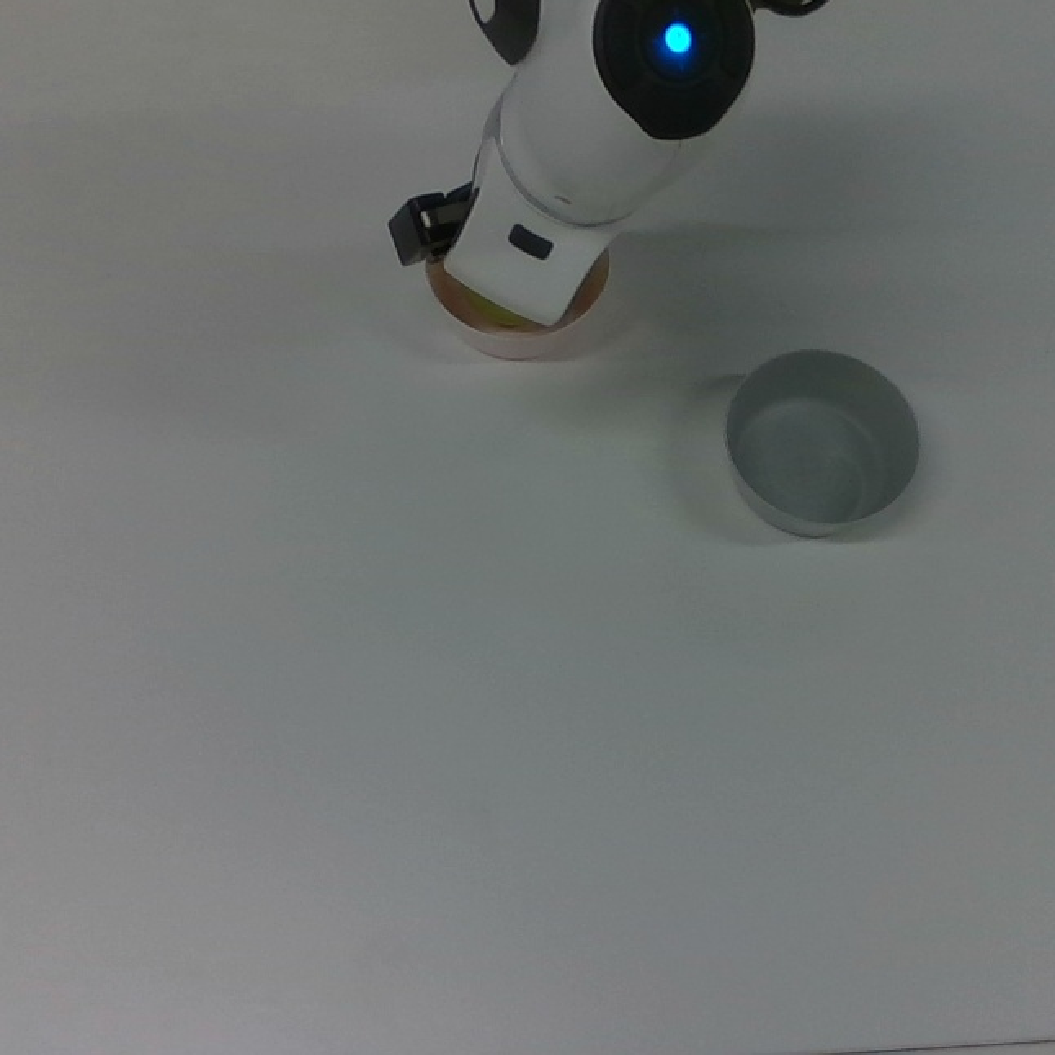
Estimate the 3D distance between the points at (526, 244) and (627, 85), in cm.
14.7
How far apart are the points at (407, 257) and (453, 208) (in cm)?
4.9
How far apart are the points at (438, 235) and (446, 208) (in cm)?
1.6
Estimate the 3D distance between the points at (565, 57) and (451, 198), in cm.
26.0
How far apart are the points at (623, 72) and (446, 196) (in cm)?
28.1
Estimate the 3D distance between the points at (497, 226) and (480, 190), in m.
0.02
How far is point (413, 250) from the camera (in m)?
0.82
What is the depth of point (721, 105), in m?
0.59
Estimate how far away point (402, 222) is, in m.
0.82
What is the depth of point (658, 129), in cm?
58.4
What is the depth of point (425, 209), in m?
0.80
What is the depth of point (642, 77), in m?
0.57
